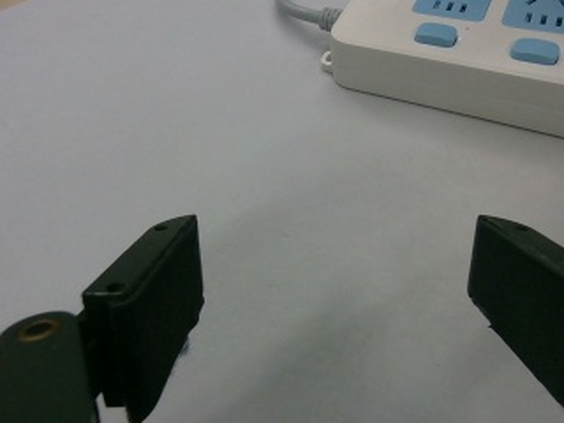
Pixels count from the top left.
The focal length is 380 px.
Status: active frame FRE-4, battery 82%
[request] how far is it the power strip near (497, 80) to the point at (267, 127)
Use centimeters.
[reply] 10.7
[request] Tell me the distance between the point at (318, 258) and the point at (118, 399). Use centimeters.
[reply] 9.4
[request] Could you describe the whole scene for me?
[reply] A pale, mostly empty surface fills the view, with two dark gripper fingers reaching in from the lower left and right. At the top right sits a white power strip with blue sockets and blue switches, and a grey cord runs from its end.
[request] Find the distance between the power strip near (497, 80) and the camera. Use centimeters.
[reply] 15.6
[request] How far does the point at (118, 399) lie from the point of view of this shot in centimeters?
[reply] 6.9
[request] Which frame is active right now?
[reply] The active frame is FRE-4.
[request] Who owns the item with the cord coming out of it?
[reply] Can't tell from the photo.
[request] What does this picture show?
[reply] It shows a robot gripper's dark fingers over a pale surface with a white and blue power strip near the top right corner.
